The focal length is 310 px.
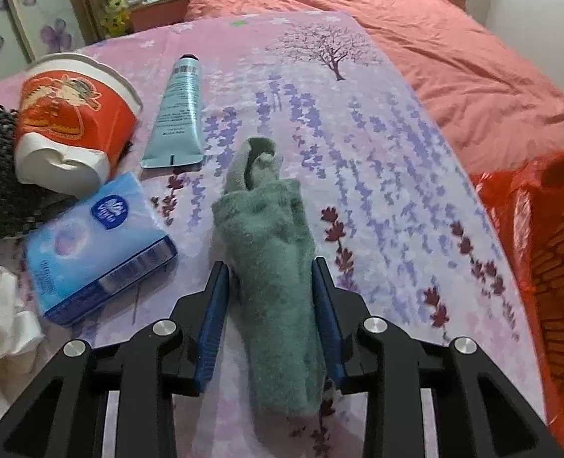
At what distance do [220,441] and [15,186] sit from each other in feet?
0.536

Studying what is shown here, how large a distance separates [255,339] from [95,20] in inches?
97.76

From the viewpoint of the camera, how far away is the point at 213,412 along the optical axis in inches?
3.99

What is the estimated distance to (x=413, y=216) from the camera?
148 mm

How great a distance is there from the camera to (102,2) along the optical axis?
4.516 ft

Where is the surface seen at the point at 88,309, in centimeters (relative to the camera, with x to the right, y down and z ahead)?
(-8.6, 3.9, 11.6)

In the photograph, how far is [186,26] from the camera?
30.5cm

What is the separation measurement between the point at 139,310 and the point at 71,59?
0.160 meters

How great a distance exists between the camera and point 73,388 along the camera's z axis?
0.052 m

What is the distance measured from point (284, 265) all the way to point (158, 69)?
0.783 feet

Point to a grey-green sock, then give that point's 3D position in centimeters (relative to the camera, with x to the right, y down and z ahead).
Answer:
(271, 218), at (-0.4, -0.4, 11.9)

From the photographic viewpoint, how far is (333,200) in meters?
0.155

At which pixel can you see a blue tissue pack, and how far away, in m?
(97, 242), 0.118 m

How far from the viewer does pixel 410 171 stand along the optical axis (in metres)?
0.164

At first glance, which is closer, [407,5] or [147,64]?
[147,64]

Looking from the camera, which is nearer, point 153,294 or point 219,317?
point 219,317

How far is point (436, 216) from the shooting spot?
14.7cm

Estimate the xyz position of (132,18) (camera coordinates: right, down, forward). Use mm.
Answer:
(-944, -1303, 1418)

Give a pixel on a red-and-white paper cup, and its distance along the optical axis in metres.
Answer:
(73,123), 0.127 metres

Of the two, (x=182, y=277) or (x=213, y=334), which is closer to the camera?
(x=213, y=334)

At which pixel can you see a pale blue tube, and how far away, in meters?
(176, 114), 0.181 meters
